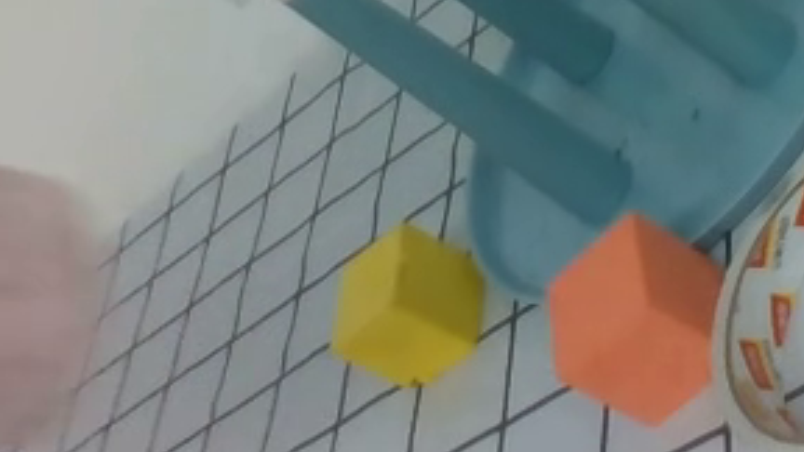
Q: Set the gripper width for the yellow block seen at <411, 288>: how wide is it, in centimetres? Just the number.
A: 4.7
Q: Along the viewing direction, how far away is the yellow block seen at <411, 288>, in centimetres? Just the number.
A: 49.4
